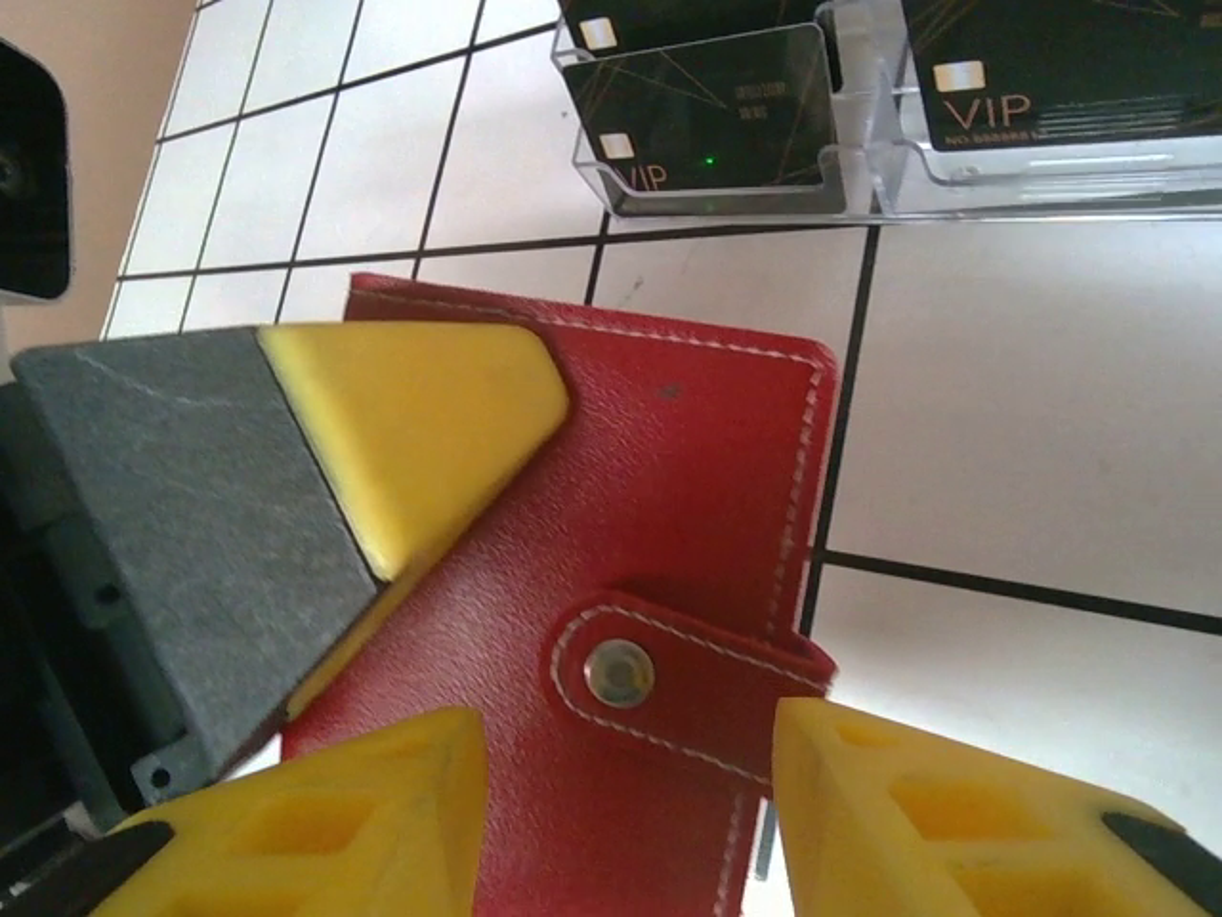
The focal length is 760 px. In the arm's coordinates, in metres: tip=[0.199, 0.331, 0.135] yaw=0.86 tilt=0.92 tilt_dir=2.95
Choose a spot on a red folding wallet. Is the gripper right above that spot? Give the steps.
Red folding wallet: pixel (655, 526)
Going straight down, the gripper lands at: (682, 739)
Offset right in the picture ≈ 0.002 m
Offset up in the picture ≈ 0.028 m
Picture right, in the arm's axes = (cos(yaw), sin(yaw)) = (cos(0.86), sin(0.86)) = (0.652, 0.758)
Picture up, in the arm's axes = (-sin(yaw), cos(yaw)) = (-0.758, 0.652)
Move = offset right × picture right + offset up × picture up = 0.002 × (0.652, 0.758) + 0.028 × (-0.758, 0.652) = (-0.020, 0.020) m
Target = tip + move = (0.199, 0.331) + (-0.020, 0.020) = (0.179, 0.351) m
Length of the move = √((-0.020)² + 0.020²) = 0.028 m
Lined up (within 0.02 m)? 0.028 ≥ 0.02, so no
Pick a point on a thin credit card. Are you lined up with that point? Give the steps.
Thin credit card: pixel (732, 113)
Going straight down, the gripper lands at: (682, 739)
Offset right in the picture ≈ -0.014 m (as if seen from straight overhead; perspective puts the point's pixel right of the landing spot)
Offset up in the picture ≈ 0.166 m
Picture right, in the arm's axes = (cos(yaw), sin(yaw)) = (cos(0.86), sin(0.86)) = (0.652, 0.758)
Picture up, in the arm's axes = (-sin(yaw), cos(yaw)) = (-0.758, 0.652)
Move = offset right × picture right + offset up × picture up = -0.014 × (0.652, 0.758) + 0.166 × (-0.758, 0.652) = (-0.135, 0.098) m
Target = tip + move = (0.199, 0.331) + (-0.135, 0.098) = (0.064, 0.429) m
Length of the move = √((-0.135)² + 0.098²) = 0.167 m
Lined up (within 0.02 m)? 0.167 ≥ 0.02, so no
